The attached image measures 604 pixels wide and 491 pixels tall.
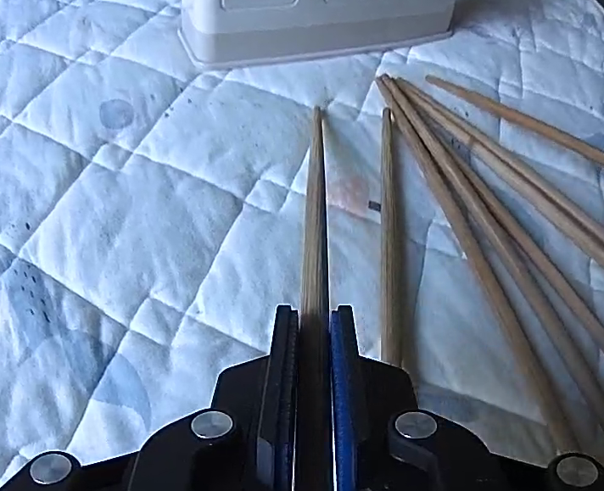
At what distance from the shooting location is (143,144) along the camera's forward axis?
24.7 cm

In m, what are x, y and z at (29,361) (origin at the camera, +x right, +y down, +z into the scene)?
(-0.098, 0.044, 0.168)

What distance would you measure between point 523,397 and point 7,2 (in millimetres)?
444

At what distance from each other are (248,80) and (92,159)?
0.345 feet

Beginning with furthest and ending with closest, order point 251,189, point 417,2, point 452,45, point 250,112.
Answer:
point 452,45 → point 417,2 → point 250,112 → point 251,189

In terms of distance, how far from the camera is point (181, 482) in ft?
0.227

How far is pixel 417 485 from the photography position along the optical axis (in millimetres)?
75

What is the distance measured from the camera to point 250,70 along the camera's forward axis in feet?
0.975

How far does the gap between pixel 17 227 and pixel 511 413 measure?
21.3 cm

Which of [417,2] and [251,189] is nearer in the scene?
[251,189]

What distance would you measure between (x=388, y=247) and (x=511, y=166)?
95mm

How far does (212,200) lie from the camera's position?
0.745 feet

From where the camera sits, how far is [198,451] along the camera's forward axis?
0.250 ft

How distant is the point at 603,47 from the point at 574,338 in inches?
12.65

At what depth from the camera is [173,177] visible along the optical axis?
9.21 inches

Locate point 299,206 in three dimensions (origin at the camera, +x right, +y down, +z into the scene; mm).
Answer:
(-1, -17, 230)

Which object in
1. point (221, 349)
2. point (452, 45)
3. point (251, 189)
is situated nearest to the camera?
point (221, 349)

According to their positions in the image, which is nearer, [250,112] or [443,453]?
[443,453]

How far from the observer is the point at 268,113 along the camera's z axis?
271 millimetres

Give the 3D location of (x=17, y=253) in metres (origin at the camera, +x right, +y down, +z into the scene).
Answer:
(-0.120, 0.006, 0.198)

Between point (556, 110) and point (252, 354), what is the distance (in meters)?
0.253

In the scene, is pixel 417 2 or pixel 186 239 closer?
pixel 186 239

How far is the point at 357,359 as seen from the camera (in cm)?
10.2
